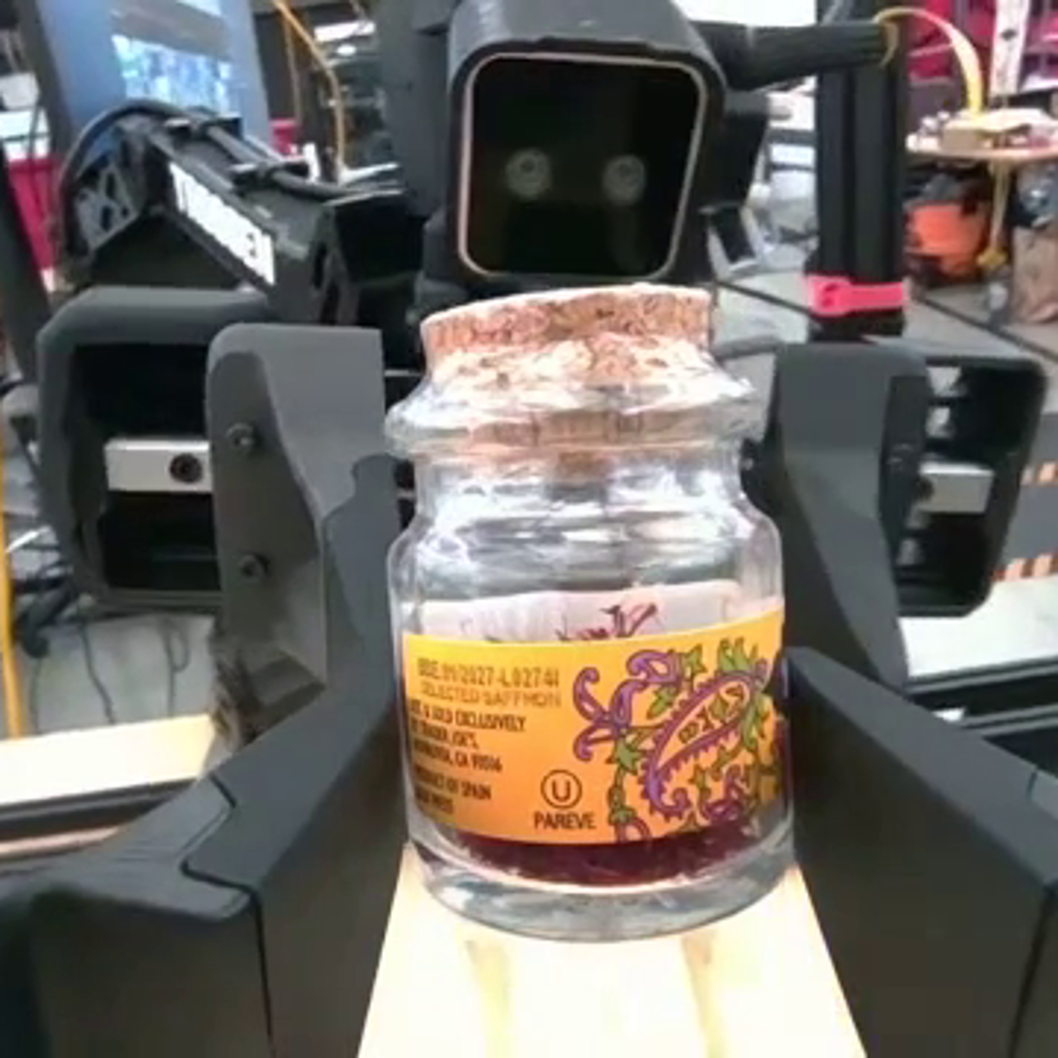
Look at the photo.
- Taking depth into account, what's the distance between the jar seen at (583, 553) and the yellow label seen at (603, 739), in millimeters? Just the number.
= 16
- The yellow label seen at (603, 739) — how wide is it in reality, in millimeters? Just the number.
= 18
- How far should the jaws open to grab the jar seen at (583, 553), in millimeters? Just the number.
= 37
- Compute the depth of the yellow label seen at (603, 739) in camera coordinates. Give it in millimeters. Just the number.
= 81
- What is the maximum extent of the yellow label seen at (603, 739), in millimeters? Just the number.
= 35
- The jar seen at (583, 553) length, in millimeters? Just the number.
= 58
